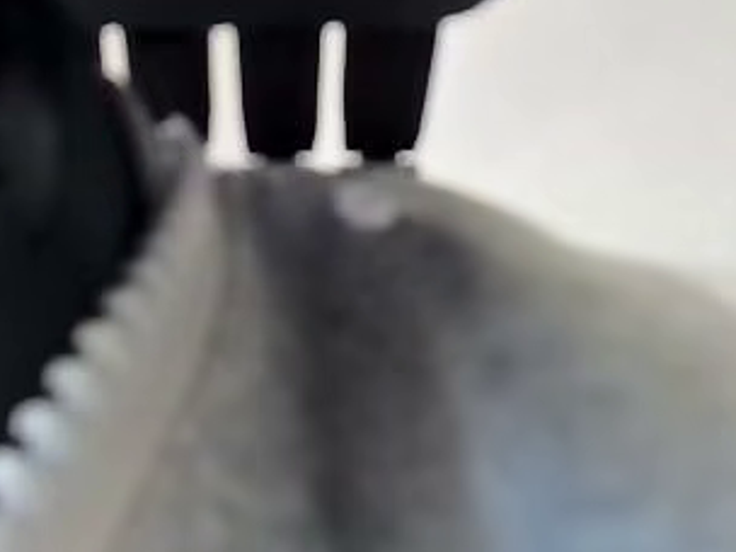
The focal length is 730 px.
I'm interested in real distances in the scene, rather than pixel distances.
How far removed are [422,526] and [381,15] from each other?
0.219 ft

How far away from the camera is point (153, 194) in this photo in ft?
0.282

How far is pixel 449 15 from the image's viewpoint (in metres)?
0.075

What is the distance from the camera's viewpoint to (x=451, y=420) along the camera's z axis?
10.9 cm

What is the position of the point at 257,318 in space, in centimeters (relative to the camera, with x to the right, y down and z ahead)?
(-1.5, 0.6, 9.8)

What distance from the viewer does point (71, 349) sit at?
80mm

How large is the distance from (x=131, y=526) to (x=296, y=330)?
1.49 inches

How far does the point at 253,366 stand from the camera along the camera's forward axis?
9.3cm

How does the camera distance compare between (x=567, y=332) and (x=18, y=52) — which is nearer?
(x=18, y=52)

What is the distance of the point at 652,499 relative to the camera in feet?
0.340

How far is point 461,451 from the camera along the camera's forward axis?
10.8cm

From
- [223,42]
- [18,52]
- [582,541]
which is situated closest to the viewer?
[18,52]

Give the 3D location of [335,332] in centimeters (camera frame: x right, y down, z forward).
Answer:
(-0.5, 0.8, 11.2)

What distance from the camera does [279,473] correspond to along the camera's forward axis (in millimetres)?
94

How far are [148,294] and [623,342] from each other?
72mm

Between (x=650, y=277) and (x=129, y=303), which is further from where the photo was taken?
(x=650, y=277)

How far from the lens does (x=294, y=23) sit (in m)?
0.076

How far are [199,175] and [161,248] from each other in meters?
0.015

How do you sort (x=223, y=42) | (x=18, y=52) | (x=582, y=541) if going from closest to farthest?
(x=18, y=52), (x=582, y=541), (x=223, y=42)

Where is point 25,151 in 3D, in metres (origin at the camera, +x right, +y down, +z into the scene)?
(-0.033, -0.012, 0.065)

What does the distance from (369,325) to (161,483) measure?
0.045 metres

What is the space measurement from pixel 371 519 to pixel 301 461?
13 mm

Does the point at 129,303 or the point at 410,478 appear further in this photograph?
the point at 410,478
